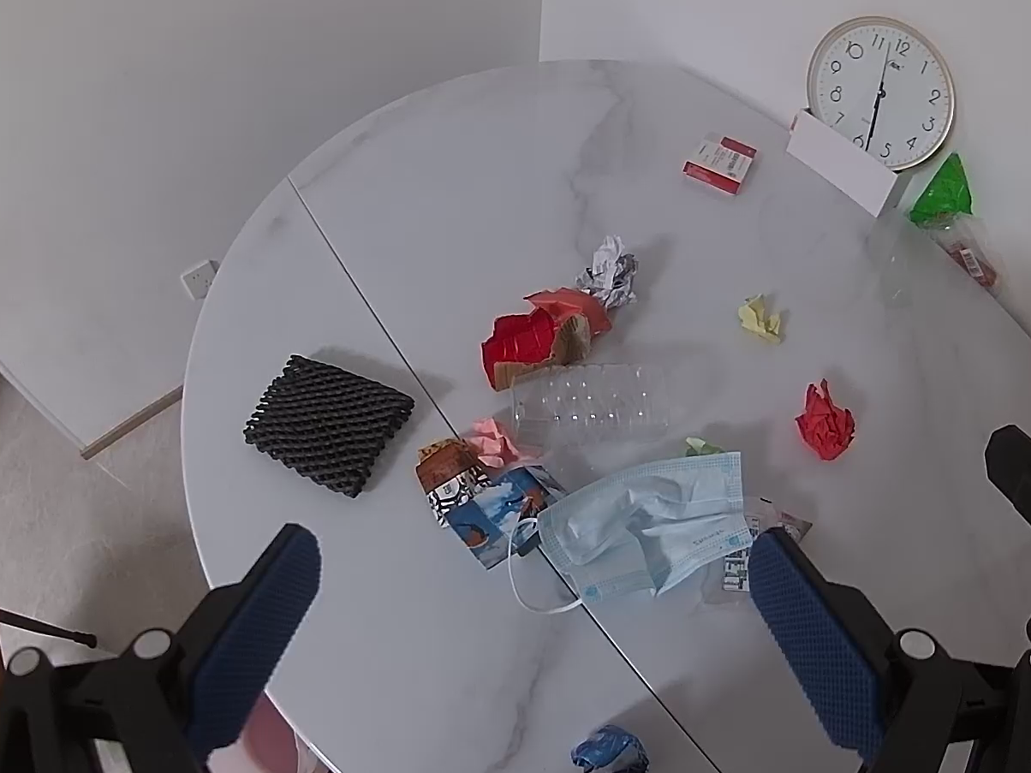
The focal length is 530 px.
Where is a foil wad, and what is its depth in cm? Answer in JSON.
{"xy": [611, 272], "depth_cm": 48.5}
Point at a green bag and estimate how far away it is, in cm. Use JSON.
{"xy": [943, 191], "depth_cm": 58.0}
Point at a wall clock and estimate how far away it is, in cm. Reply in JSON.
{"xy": [881, 92], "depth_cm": 58.0}
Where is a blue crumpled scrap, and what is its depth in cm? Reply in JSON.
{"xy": [611, 753], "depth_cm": 26.9}
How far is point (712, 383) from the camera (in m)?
0.474
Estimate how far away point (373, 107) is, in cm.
109.9
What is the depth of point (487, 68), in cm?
119.8
